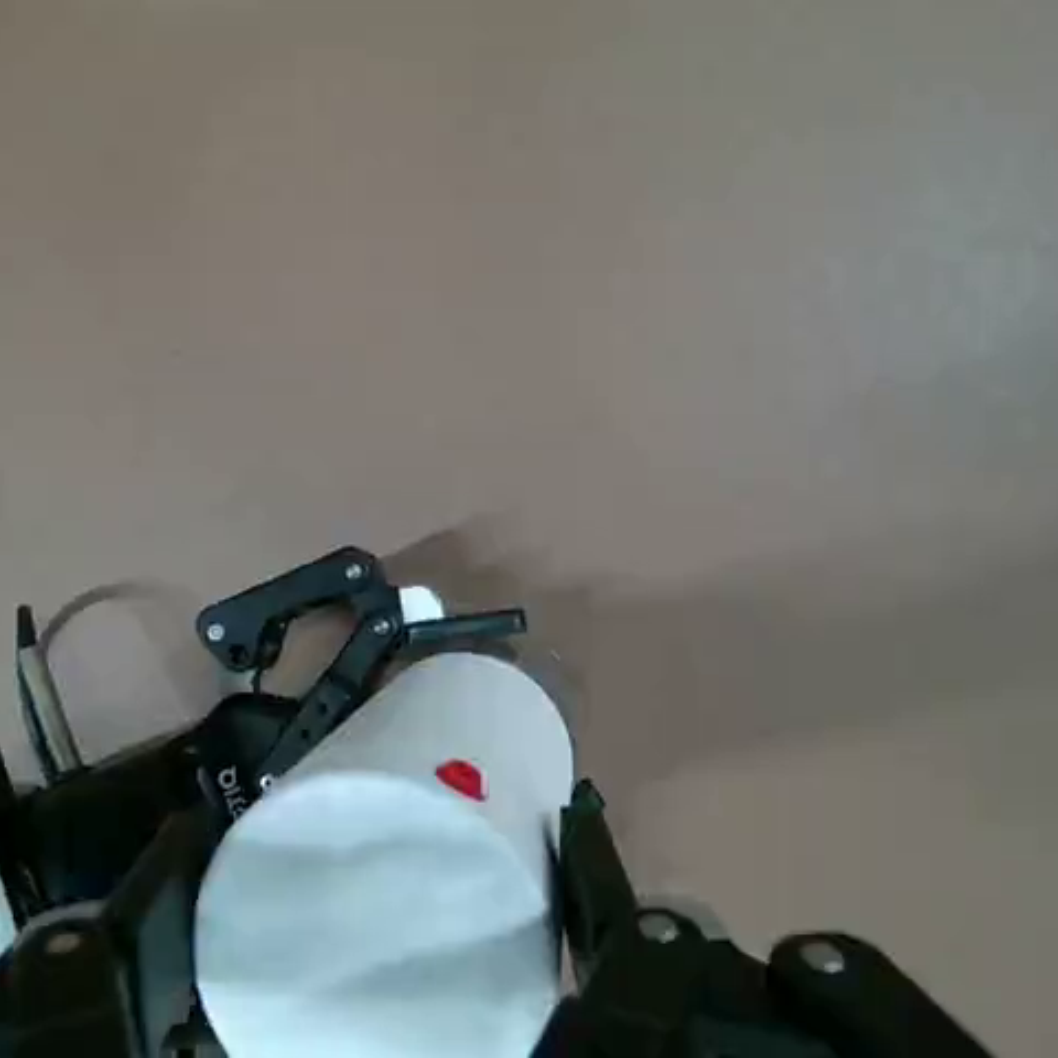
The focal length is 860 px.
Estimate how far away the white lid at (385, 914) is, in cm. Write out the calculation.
Actual size ~ 5.2 cm
Edge pixels: (197, 914), (547, 914)
Size in the image = 547 - 197 = 350 px
Distance = focal length * actual size / size in the image = 860 * 5.2 / 350 = 12.8 cm
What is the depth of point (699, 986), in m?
0.09
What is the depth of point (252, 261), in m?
0.33
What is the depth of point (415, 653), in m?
0.28
